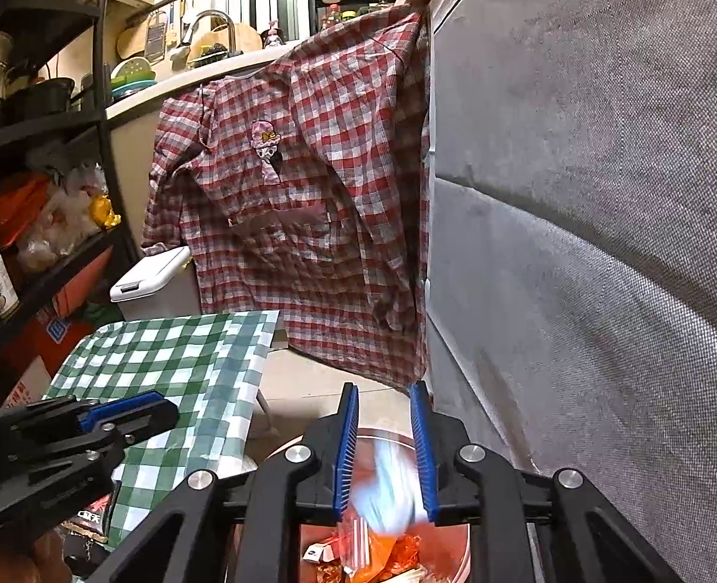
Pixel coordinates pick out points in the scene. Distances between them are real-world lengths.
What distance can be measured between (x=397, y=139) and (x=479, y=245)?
248mm

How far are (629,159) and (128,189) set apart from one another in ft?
3.55

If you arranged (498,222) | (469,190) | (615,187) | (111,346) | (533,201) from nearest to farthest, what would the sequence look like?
(615,187) < (533,201) < (498,222) < (469,190) < (111,346)

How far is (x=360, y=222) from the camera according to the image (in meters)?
0.53

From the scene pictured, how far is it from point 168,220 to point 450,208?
801mm

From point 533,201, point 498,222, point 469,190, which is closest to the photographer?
point 533,201

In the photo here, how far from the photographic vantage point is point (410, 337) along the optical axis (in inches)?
24.51

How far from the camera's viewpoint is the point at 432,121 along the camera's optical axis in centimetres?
36.9

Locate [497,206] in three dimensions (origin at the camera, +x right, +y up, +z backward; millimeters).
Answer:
(105, 67, -227)

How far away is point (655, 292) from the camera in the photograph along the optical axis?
81 millimetres

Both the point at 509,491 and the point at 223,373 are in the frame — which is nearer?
the point at 509,491

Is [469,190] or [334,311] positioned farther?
[334,311]

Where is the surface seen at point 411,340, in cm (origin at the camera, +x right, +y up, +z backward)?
(11.0, -10.2, -66.1)

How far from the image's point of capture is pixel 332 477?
0.234ft

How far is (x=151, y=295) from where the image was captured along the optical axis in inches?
26.74

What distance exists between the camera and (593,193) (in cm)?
11.3

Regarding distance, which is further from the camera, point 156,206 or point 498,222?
point 156,206

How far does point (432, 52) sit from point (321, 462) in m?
0.45

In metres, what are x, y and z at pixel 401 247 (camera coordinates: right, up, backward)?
(0.066, 0.069, -0.501)

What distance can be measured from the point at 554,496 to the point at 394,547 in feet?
1.50

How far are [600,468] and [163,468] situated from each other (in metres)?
0.40

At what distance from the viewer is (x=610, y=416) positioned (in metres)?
0.11

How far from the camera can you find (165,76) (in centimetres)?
103.3
